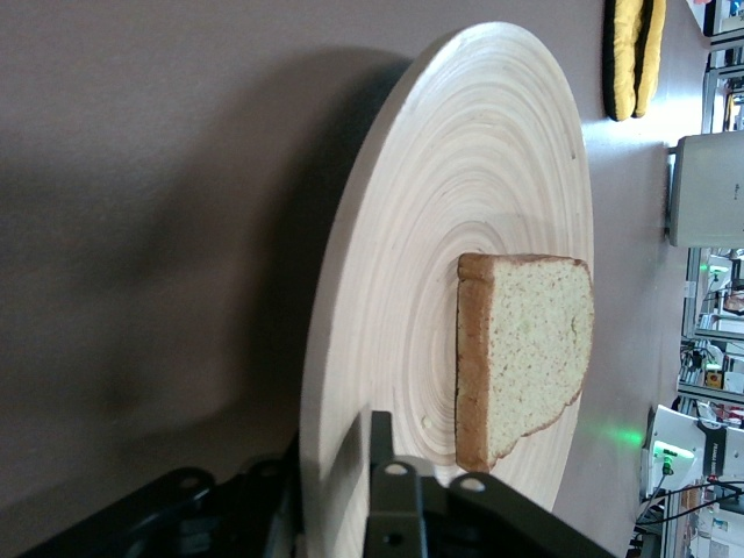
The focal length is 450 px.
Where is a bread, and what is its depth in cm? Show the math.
Pixel: (529, 350)
Edges: (522, 436), (525, 254)
Span in the image = √((525 - 522)² + (436 - 254)²) = 182 px
Actual span ≈ 10.8 cm
Distance = focal length × actual span / span in the image = 450 × 10.8 / 182 = 26.7 cm
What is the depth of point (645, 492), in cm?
106.9
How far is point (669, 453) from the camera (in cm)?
102.9
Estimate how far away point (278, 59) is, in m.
0.159
